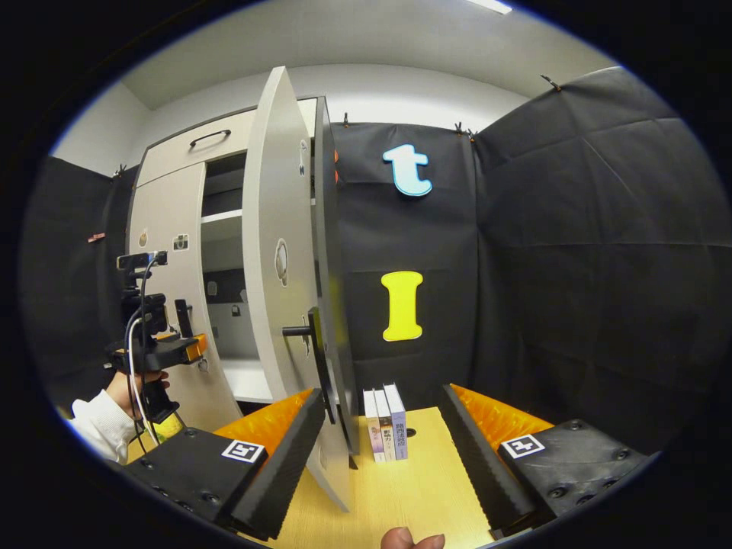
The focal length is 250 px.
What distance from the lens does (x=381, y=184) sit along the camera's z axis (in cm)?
85.8

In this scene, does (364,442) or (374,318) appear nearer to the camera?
(364,442)

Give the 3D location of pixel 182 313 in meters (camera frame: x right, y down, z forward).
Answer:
(-0.323, 0.075, 0.335)

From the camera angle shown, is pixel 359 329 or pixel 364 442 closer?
pixel 364 442

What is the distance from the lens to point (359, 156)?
0.845m

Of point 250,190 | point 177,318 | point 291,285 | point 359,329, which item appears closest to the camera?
point 250,190

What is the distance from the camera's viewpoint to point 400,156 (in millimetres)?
857

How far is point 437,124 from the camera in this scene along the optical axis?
901mm

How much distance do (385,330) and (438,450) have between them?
0.520 meters

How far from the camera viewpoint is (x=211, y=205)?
622mm

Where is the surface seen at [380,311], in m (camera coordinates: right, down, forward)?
(0.051, 0.152, 0.875)

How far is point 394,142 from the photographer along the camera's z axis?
865 mm

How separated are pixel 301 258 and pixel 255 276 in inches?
5.83

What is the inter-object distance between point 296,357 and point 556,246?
70.4cm

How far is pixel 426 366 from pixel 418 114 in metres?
1.273

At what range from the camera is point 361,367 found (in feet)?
2.869

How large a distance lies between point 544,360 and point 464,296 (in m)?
0.429

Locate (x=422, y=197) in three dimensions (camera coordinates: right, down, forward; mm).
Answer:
(212, -335, 877)

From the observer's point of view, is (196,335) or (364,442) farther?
(364,442)

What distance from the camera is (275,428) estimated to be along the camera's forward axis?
3.51 inches

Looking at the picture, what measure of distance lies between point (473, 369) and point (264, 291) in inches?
40.38

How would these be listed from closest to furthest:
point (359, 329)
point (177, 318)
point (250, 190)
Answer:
point (250, 190) < point (177, 318) < point (359, 329)

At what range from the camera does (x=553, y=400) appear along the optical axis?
1.590 ft
